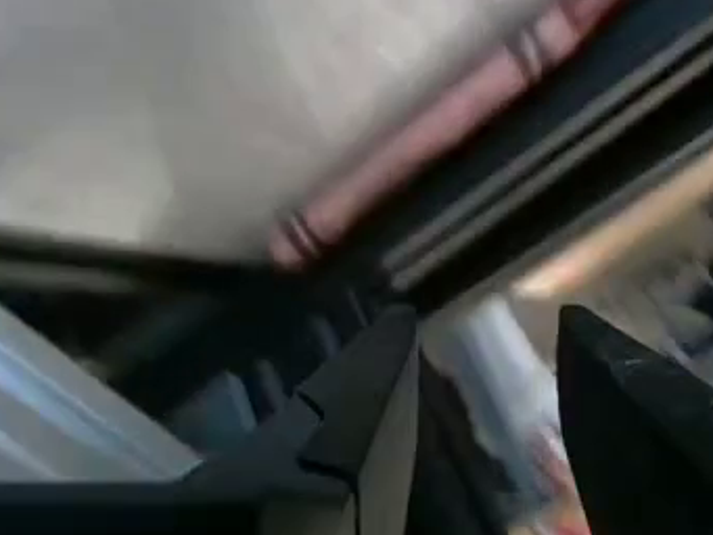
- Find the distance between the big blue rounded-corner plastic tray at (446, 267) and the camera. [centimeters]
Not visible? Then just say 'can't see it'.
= can't see it
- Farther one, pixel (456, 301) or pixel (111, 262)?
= pixel (456, 301)
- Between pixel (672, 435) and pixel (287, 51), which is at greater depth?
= pixel (287, 51)
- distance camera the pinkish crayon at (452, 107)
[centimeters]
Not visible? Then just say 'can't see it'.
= 13.3
